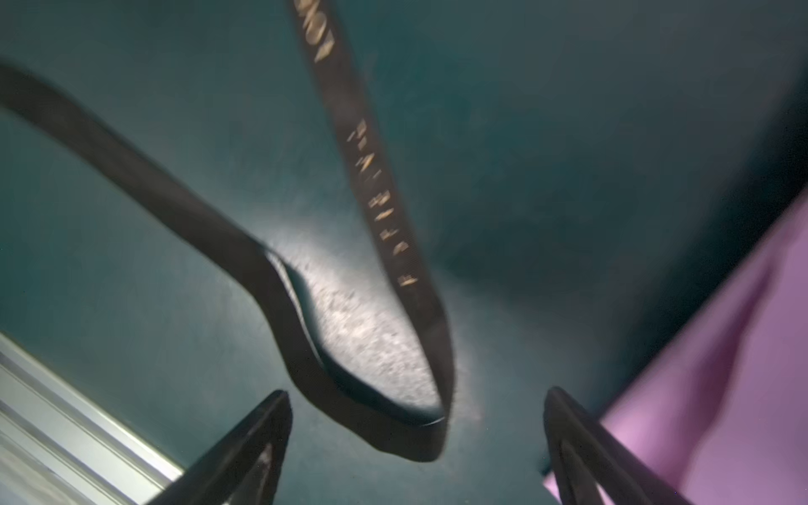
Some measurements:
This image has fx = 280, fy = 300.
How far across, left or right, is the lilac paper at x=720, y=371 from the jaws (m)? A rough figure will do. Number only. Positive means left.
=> -0.16
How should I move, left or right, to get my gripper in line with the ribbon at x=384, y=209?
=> left
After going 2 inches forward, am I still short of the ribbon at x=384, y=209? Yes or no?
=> Yes
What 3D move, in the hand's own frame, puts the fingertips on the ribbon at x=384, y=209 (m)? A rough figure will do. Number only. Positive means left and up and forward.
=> 0.02, 0.03, 0.10
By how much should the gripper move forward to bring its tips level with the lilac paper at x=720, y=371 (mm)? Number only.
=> 41
